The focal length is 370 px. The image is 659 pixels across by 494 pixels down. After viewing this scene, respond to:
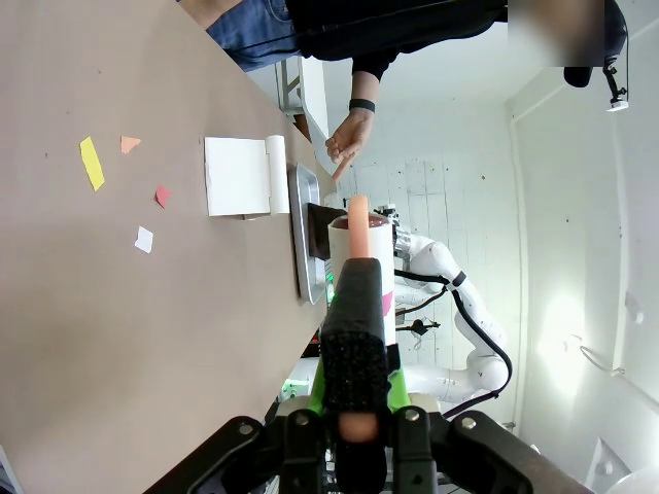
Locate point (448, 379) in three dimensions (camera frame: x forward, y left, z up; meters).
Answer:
(1.080, -0.370, -0.394)

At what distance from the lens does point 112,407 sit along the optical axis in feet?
0.798

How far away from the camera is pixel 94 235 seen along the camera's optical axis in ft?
0.811

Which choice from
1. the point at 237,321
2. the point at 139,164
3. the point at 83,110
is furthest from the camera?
the point at 237,321

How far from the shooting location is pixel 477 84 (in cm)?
323.5

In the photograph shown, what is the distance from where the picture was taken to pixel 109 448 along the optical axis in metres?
0.227

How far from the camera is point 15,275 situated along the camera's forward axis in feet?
0.556

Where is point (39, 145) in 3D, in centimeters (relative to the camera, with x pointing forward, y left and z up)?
(18.9, 19.2, 7.1)

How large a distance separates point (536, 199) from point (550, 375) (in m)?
1.667

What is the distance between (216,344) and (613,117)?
2572 mm

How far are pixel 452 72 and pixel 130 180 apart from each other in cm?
349.2

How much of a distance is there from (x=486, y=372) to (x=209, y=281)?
2.993 feet

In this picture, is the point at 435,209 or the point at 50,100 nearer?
the point at 50,100

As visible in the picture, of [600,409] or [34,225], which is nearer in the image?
[34,225]

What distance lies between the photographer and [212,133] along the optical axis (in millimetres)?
472

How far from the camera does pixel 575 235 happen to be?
98.94 inches

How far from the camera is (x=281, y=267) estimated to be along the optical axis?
0.767 metres

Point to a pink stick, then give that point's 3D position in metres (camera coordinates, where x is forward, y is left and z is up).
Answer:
(358, 228), at (0.159, -0.013, 0.010)
